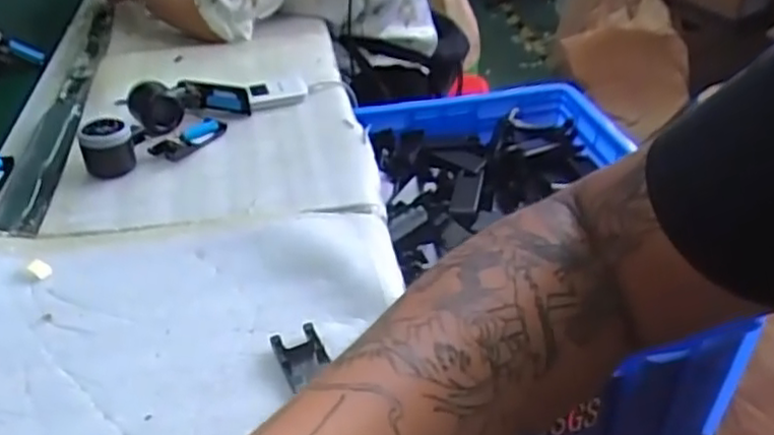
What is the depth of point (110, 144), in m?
0.786
